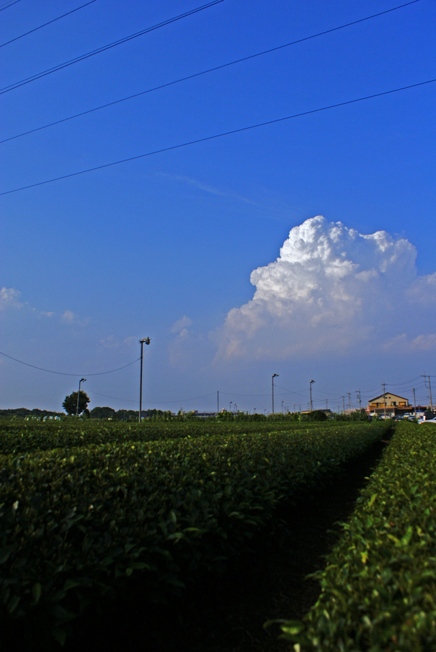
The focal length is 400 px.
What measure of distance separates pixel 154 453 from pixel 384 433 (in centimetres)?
2152

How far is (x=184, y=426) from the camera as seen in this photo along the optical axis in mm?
15852

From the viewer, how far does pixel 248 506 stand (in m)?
3.82

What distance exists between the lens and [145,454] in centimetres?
483

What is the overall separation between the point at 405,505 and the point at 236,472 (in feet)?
5.99

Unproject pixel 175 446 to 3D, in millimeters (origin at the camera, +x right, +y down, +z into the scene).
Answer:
(-612, 1749, 5770)

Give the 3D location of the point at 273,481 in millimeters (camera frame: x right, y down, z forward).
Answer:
(664, 1867, 4750)

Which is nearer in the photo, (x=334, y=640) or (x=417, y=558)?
(x=334, y=640)

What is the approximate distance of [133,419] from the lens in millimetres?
31938

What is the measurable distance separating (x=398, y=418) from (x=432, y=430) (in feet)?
184

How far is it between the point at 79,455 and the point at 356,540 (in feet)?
10.1

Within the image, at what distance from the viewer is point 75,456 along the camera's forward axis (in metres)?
4.43

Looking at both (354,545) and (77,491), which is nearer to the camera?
(354,545)

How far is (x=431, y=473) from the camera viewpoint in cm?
434

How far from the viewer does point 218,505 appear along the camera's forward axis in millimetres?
3615

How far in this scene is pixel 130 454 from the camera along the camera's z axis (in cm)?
473

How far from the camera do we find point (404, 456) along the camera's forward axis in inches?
256

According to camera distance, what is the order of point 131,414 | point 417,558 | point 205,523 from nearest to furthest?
point 417,558 → point 205,523 → point 131,414

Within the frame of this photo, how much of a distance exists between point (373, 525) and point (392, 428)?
33699mm

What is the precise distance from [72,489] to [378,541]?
2430 millimetres

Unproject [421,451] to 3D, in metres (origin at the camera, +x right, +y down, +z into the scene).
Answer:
(3.42, 2.10, 6.66)

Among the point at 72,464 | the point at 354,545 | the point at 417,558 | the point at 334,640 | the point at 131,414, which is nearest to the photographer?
the point at 334,640

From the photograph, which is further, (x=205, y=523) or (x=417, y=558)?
(x=205, y=523)
